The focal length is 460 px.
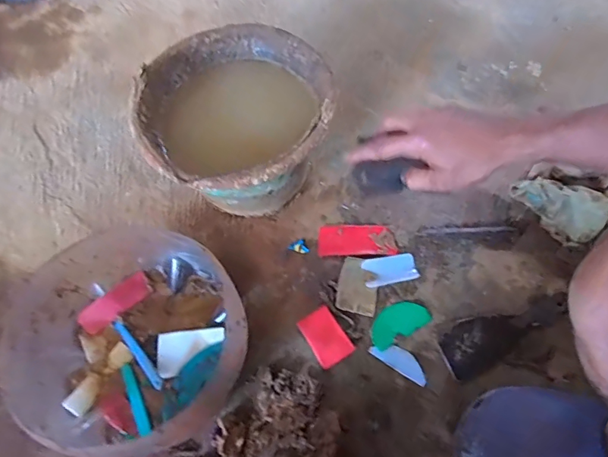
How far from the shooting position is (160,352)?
57.4 cm

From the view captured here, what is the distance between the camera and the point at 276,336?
1.977 feet

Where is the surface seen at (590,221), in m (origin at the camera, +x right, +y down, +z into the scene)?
(0.364, -0.008, 0.558)

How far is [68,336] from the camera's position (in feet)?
1.909

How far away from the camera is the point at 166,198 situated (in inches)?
27.95

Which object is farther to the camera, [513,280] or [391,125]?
[513,280]

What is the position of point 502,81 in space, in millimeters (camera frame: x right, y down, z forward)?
(345, -255, 778)

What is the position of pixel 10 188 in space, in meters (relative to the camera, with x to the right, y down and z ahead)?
(-0.451, -0.061, 0.736)

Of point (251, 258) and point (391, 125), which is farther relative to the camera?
point (251, 258)

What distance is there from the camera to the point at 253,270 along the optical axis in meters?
0.641

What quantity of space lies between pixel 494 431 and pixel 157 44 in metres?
0.824

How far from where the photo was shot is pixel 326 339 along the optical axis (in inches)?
23.11

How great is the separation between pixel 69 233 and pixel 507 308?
0.630 metres

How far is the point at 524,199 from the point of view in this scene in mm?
626

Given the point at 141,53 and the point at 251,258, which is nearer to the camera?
the point at 251,258

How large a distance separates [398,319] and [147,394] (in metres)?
0.324

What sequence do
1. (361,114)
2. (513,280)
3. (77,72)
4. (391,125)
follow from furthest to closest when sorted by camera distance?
1. (77,72)
2. (361,114)
3. (513,280)
4. (391,125)

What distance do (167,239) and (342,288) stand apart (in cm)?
23.4

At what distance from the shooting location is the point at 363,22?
862mm

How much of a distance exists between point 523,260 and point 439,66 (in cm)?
39.0

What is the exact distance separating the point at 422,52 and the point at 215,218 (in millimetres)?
486

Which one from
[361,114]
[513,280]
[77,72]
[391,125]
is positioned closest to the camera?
[391,125]

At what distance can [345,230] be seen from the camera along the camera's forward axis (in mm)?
658
